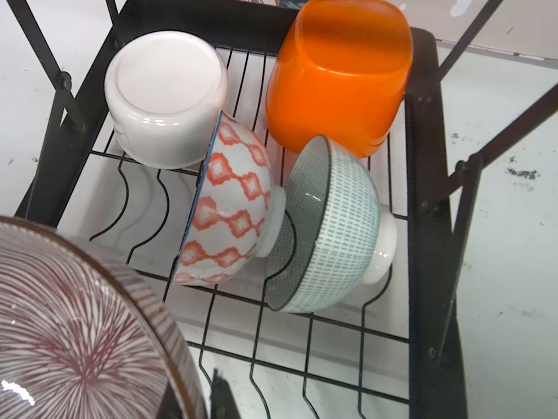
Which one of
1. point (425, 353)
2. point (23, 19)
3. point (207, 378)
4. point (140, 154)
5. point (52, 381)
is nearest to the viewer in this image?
point (52, 381)

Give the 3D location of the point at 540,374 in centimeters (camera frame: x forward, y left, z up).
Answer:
(29.9, -18.0, -11.1)

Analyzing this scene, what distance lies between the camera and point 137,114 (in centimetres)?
23.8

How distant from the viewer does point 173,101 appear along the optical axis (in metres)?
0.25

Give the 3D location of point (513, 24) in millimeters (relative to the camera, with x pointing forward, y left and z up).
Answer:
(453, -253, 197)

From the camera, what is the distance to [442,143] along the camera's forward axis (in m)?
0.29

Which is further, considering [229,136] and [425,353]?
[425,353]

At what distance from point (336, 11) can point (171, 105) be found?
0.14m

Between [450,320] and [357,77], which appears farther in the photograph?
[357,77]

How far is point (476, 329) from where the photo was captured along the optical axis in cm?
30.4

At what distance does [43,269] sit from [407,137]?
1.025 feet

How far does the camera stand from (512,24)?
17.86 inches

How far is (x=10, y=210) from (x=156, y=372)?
0.26 metres

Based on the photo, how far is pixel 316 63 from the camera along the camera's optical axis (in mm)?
253

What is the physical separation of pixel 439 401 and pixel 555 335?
14.3cm

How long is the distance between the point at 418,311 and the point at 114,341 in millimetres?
215

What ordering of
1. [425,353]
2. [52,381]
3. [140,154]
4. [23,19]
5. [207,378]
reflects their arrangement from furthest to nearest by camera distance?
[140,154] → [425,353] → [207,378] → [23,19] → [52,381]

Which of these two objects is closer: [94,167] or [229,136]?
[229,136]

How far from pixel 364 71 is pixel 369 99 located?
2.0 cm

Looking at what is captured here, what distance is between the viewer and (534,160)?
15.19 inches

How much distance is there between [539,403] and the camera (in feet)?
0.95

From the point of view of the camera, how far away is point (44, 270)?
0.10 metres

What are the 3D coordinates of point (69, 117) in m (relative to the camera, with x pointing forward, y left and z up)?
(0.230, 0.159, 0.067)
